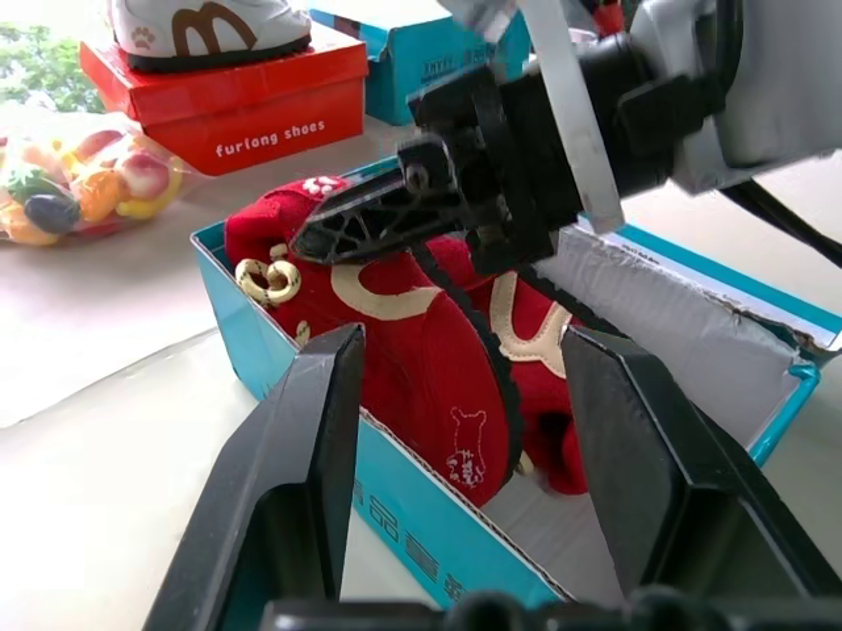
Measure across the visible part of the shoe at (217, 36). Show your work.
Actual size ≈ 13.9 cm
Opposite edges: (116, 36), (309, 36)
Size in pixels = 309 - 116 = 193 px
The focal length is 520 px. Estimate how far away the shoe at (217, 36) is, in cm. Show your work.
Depth = focal length × actual size / size in pixels = 520 × 13.9 / 193 = 37.5 cm
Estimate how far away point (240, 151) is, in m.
0.40
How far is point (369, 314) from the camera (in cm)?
18.7
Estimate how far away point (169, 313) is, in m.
0.29
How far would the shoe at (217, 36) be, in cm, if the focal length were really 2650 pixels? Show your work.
Depth = focal length × actual size / size in pixels = 2650 × 13.9 / 193 = 190.9 cm
